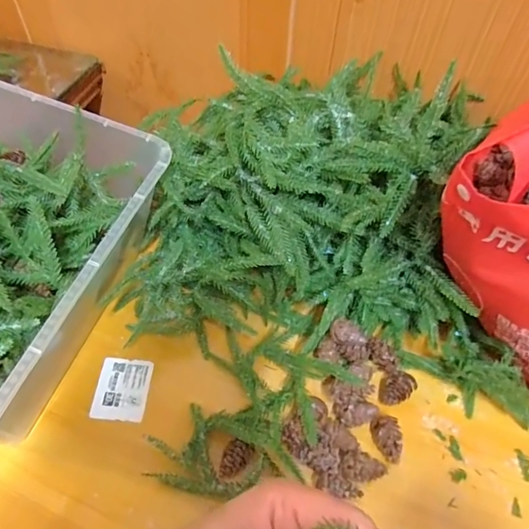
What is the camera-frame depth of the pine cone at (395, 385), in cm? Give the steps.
Edges: (379, 387), (417, 387)
True size across the view ≈ 3.4 cm
Size in pixels = 417 − 379 = 38 px
Focal length ≈ 450 px
Depth = focal length × true size / size in pixels = 450 × 3.4 / 38 = 40.3 cm
